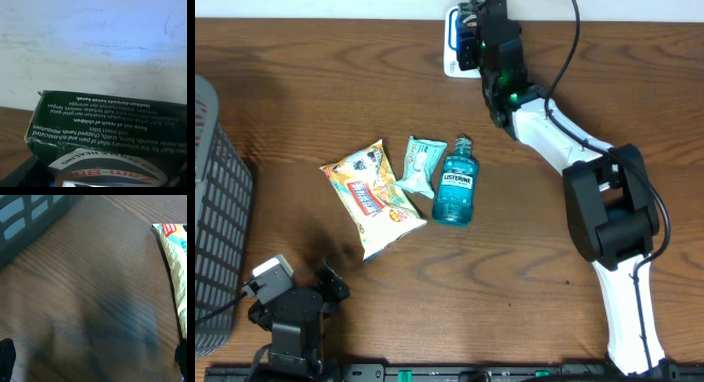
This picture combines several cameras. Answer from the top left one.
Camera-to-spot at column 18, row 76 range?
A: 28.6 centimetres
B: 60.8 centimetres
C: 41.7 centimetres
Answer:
A
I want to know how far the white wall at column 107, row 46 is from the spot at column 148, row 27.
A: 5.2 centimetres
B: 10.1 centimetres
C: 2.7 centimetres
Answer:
A
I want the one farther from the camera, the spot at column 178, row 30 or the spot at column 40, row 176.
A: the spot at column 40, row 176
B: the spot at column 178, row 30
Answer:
B
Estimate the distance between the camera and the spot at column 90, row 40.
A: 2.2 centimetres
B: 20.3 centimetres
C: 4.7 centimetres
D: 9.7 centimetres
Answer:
B
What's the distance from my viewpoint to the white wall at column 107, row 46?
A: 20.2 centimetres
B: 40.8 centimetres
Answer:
A
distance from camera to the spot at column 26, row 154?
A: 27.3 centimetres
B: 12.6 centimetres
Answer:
A
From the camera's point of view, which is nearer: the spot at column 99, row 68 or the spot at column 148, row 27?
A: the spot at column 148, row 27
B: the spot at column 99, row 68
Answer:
A
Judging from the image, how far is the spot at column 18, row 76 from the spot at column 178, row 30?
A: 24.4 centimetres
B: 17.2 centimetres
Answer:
A
